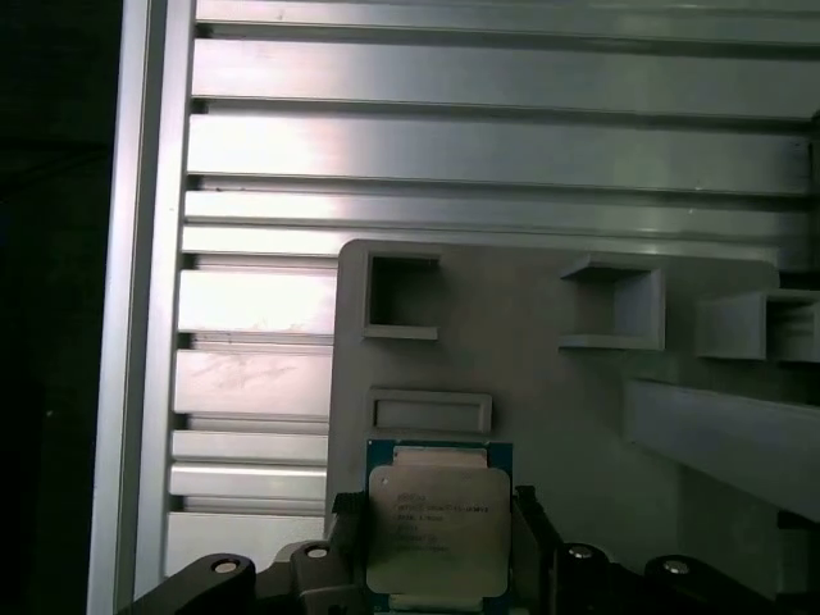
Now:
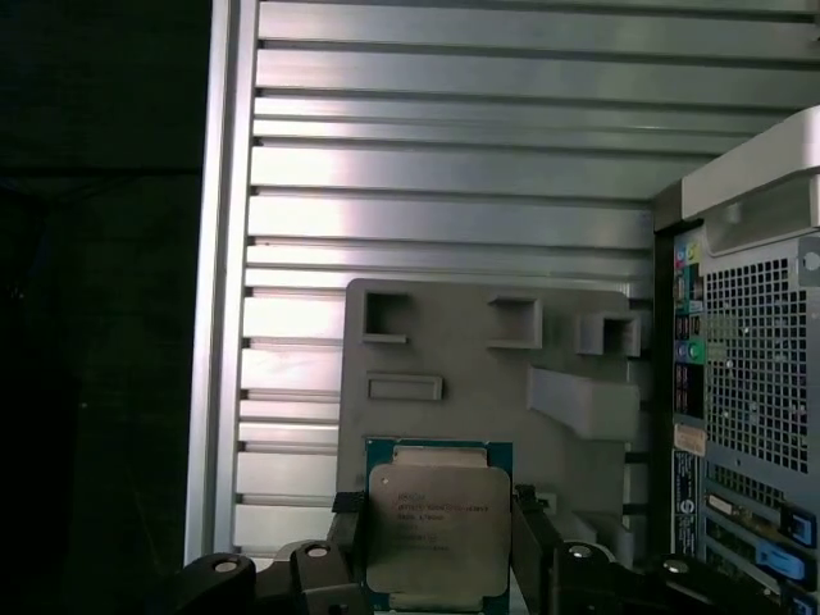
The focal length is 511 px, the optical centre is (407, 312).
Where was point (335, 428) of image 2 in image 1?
[319, 472]
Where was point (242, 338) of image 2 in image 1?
[178, 334]
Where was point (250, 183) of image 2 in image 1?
[191, 96]
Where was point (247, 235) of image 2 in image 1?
[187, 173]
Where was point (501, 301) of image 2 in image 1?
[589, 273]
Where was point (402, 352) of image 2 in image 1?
[428, 355]
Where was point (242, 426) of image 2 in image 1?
[176, 470]
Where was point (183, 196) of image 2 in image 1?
hidden
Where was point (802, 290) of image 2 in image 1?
out of view
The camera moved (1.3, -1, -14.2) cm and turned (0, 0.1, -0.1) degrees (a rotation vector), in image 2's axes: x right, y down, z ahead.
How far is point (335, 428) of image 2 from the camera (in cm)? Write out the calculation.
Match in image 1: (319, 472)
Lens distortion: small
Corrected for the turn = (319, 472) rotated by (0, -0.1, 0.1) degrees = (318, 472)
Shift in y = 472 - 428 = 44 px
Pixels from centre = 472 - 312 = 160 px
Depth = (focal length × move down - pixels from centre × move ahead) / shift = (511 × (-1) - 160 × (-14.2)) / 44 = (-511 - (-2272)) / 44 = 1761 / 44 = 40.0 cm
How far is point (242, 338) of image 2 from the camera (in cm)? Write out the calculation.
Match in image 1: (178, 334)
Lens distortion: small
Corrected for the turn = (178, 334) rotated by (0, -0.1, 0.1) degrees = (177, 334)
Shift in x = 177 - 242 = -65 px
Pixels from centre = 177 - 407 = -230 px
Depth = (focal length × move right - pixels from centre × move ahead) / shift = (511 × 1.3 - (-230) × (-14.2)) / (-65) = (664.3 - 3266) / (-65) = -2601.7 / (-65) = 40.0 cm
